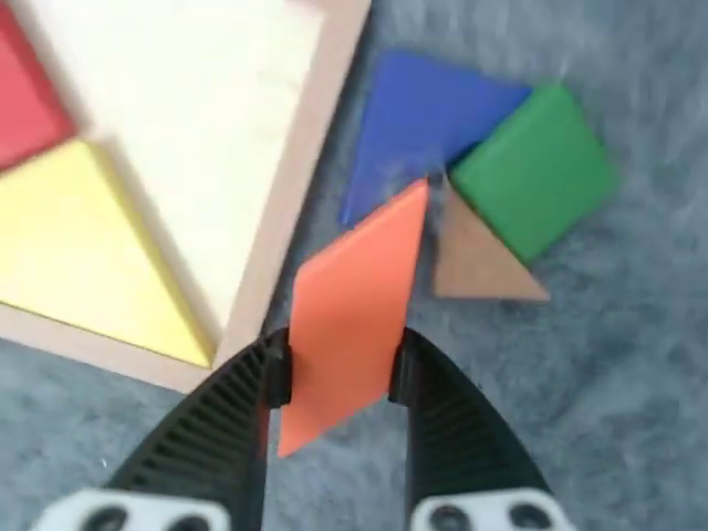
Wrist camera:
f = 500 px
Comparing the green square seen at (530, 166) with the spot at pixel (246, 444), the object at greater depth is the green square seen at (530, 166).
Comparing how far the orange parallelogram seen at (351, 300) and the brown triangle seen at (481, 259) are from the camera, the farther is the brown triangle.
In camera coordinates, the blue triangle seen at (425, 121) has a depth of 134 millimeters.
Straight-line distance, the blue triangle seen at (425, 121) to the green square seen at (530, 166): 31 millimeters.
The depth at the spot at pixel (430, 77) is 132 millimeters.
The camera is separated from the spot at pixel (82, 505) by 71 millimeters.
